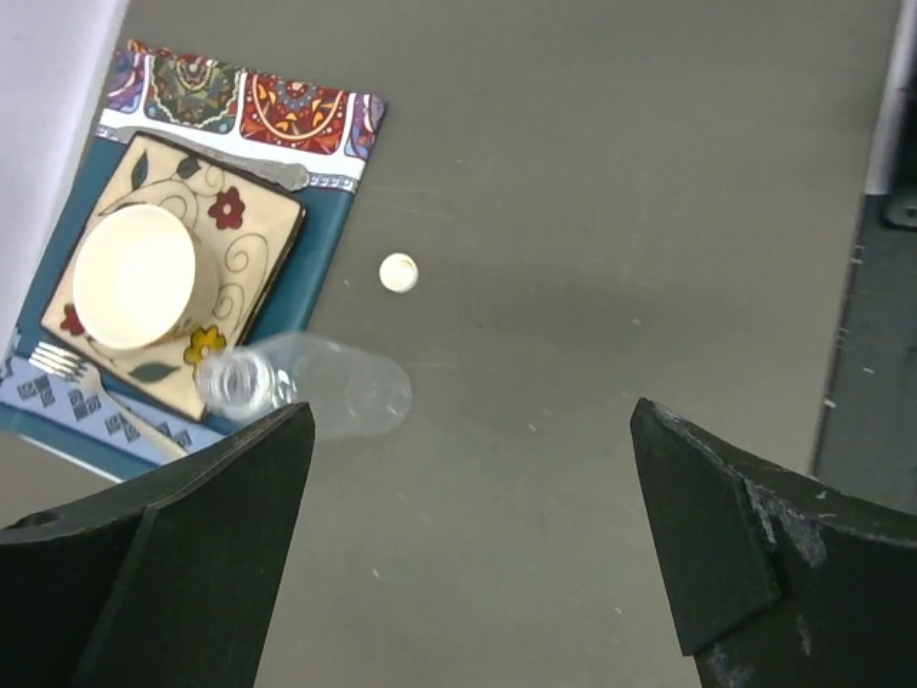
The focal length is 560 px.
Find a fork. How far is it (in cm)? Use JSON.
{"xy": [73, 377], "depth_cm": 52.3}
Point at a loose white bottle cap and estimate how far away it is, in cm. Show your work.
Pixel: (399, 274)
Endpoints: (384, 287), (412, 260)
Apparent size = √((412 − 384)² + (287 − 260)²) = 39 px
Actual size ≈ 3.2 cm
Depth = focal length × actual size / apparent size = 560 × 3.2 / 39 = 45.9 cm
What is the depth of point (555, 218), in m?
0.446
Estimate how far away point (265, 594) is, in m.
0.113
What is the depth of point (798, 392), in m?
0.390
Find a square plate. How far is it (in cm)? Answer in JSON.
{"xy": [258, 215], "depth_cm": 48.9}
